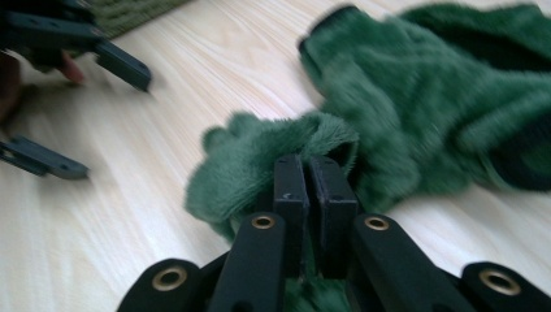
- Find the distance between the cloth located at (260, 161) and the camera. Use centimetres.
- 10.2 centimetres
- Can you tell how far the point at (147, 34) is from the camera in centimetres?
- 27.4 centimetres
- Please tell me whether the point at (137, 213) or the point at (428, 229) is farther from the camera.
- the point at (137, 213)
